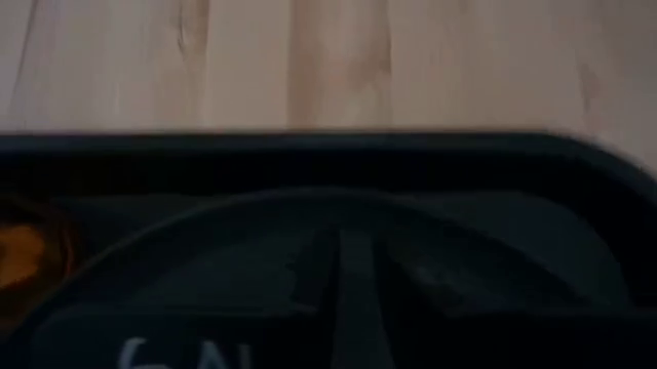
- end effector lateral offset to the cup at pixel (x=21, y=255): left: 13.5 cm
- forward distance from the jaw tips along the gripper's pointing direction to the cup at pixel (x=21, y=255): 1.8 cm
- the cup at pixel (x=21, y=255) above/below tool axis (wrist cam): down: 1.6 cm
